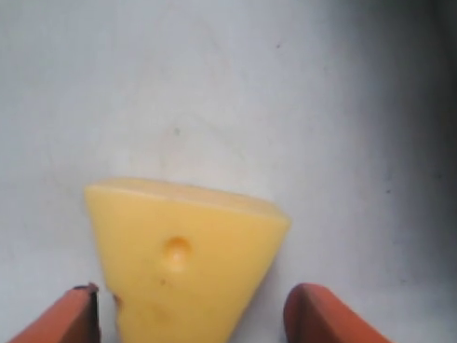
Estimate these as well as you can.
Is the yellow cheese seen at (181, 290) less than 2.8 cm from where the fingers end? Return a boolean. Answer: true
